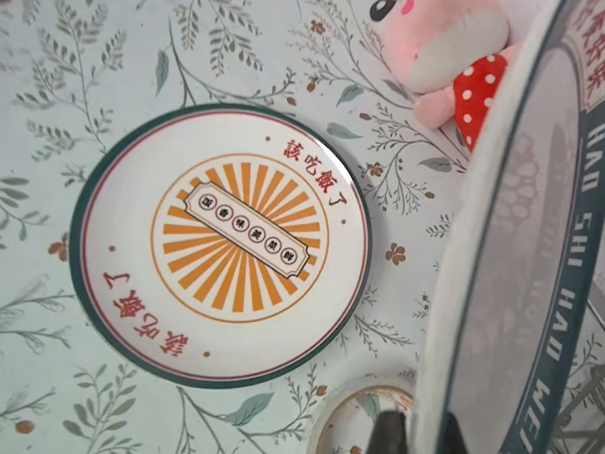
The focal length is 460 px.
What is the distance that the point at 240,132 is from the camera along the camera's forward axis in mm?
357

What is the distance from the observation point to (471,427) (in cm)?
13.3

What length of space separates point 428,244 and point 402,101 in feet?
0.44

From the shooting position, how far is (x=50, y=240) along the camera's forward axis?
32.6 cm

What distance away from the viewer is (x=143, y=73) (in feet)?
1.23

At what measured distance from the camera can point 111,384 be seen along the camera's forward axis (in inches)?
11.99

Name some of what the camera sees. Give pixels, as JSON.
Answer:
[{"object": "printed round", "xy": [534, 240]}]

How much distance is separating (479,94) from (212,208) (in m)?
0.23

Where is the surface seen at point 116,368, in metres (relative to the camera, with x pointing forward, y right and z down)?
(0.308, -0.100, 0.074)

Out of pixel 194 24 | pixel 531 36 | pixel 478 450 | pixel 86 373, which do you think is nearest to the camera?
pixel 531 36

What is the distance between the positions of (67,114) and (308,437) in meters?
0.26

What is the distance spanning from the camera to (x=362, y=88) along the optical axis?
41.2cm

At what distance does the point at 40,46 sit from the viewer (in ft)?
1.20

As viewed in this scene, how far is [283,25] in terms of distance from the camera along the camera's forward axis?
1.374ft

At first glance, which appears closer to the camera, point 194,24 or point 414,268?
point 414,268

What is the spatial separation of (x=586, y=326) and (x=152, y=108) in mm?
394

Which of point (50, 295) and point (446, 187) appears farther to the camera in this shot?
point (446, 187)

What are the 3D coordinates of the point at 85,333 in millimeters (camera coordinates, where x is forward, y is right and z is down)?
(311, -118, 55)
